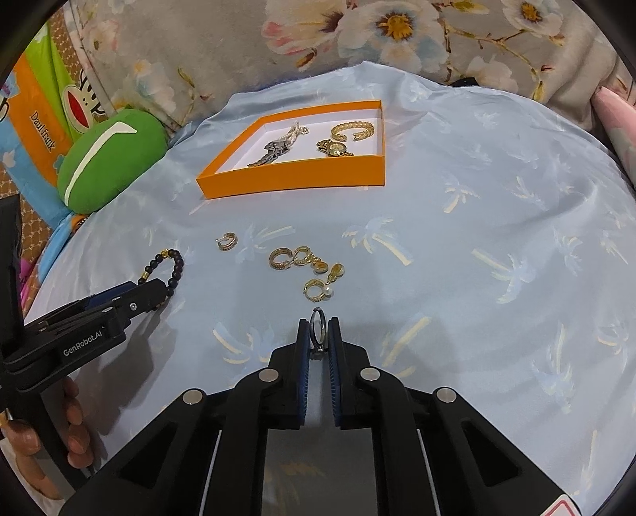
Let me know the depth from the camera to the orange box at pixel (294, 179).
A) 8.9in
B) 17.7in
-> A
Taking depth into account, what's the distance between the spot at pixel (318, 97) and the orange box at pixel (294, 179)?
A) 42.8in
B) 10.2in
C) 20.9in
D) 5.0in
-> B
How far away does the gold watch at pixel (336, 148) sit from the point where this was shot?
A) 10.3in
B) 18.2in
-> A
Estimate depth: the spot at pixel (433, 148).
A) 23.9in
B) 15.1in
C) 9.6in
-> C
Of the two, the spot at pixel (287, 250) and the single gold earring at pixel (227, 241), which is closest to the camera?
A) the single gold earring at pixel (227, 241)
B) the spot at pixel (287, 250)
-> B
